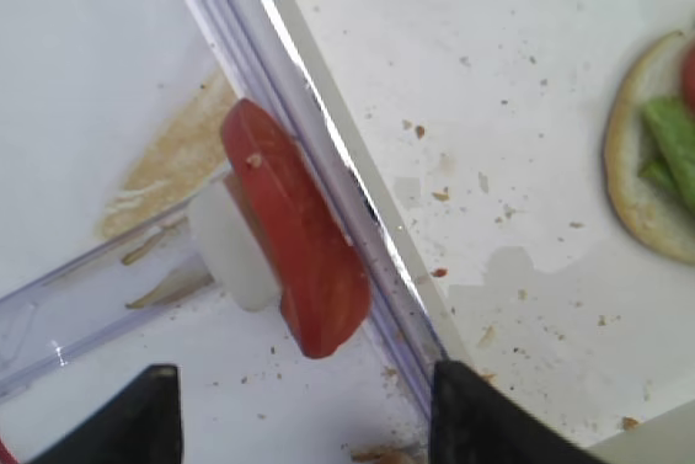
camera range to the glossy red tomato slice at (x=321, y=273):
17.9 centimeters.
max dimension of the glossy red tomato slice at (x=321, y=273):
8.2 centimeters.
